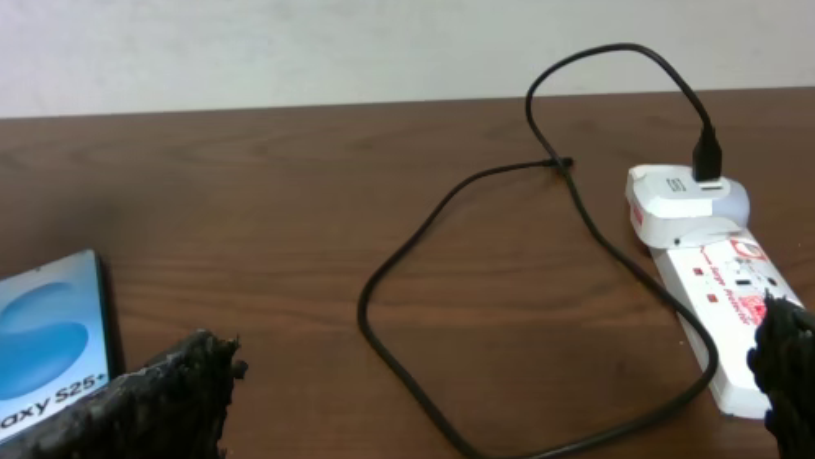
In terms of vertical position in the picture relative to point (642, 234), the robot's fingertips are further down.
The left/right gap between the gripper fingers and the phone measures 0.259 metres left.
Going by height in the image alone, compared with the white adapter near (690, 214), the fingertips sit lower.
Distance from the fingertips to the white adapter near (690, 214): 0.266 metres.
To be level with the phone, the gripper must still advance 0.170 metres.
